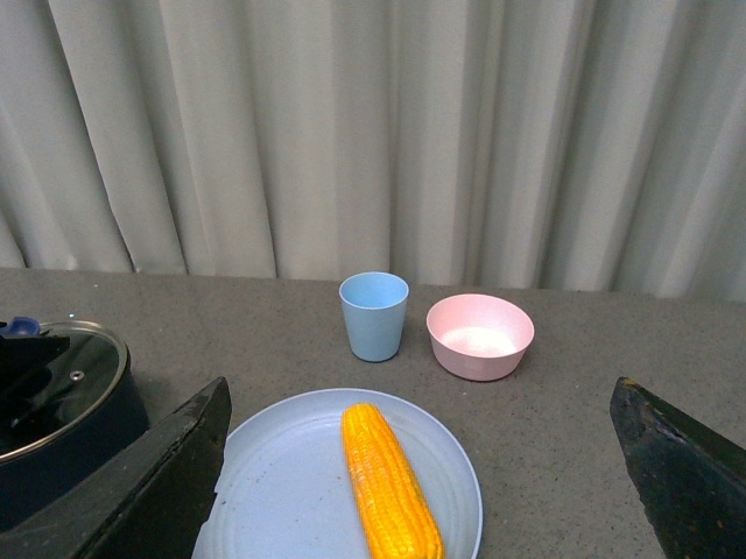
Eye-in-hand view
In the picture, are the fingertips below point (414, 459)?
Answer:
no
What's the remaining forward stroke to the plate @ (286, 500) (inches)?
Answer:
6.6
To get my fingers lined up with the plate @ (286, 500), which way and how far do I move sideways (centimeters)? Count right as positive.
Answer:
-8.1
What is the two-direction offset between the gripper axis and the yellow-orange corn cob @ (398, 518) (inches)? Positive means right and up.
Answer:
(0.3, -9.0)
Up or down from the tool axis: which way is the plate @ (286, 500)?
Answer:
down
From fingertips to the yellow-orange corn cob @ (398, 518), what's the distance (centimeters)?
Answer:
25.8
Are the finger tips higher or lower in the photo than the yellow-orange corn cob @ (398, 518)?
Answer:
higher
